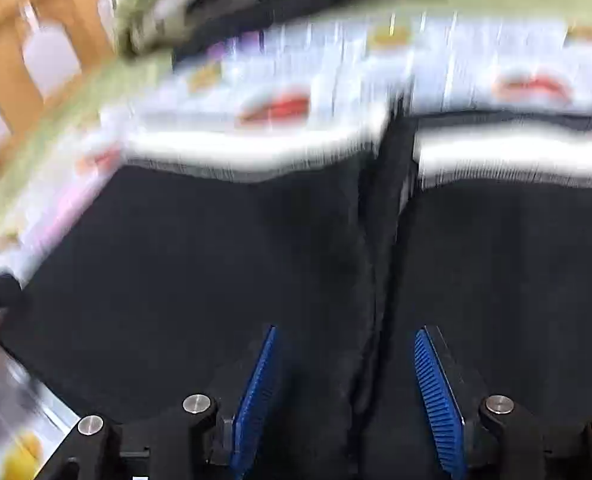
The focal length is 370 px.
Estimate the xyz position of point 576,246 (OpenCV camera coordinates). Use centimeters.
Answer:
(13.0, 0.3, 13.6)

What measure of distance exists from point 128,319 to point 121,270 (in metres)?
0.04

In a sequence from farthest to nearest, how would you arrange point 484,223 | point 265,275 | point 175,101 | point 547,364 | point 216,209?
point 175,101 > point 216,209 > point 265,275 > point 484,223 > point 547,364

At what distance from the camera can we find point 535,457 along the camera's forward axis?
0.170 feet

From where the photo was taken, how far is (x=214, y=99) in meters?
0.41

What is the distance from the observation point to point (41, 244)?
32.8 cm

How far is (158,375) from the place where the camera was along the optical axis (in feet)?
0.58

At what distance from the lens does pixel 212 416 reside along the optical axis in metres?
0.08

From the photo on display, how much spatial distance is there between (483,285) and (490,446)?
99 millimetres

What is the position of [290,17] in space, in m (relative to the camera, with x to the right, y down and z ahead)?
(-0.020, -0.370, 0.534)

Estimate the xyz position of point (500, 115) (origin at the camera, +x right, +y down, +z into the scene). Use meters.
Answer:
(0.143, -0.091, 0.223)

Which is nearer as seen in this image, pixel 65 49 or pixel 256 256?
pixel 256 256

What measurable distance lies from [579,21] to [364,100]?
41.5 centimetres

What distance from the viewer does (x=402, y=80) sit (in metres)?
0.31

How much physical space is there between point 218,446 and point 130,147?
0.41 metres

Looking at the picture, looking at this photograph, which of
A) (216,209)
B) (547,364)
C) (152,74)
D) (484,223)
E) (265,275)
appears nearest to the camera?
(547,364)

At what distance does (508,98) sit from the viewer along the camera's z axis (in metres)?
0.25

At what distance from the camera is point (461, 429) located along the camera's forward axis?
68 millimetres

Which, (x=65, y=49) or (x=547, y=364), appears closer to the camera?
(x=547, y=364)

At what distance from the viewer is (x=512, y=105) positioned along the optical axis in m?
0.24

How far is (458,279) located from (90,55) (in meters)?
1.00

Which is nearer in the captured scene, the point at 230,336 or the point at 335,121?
the point at 230,336

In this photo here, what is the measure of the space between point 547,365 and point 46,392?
29.3 cm
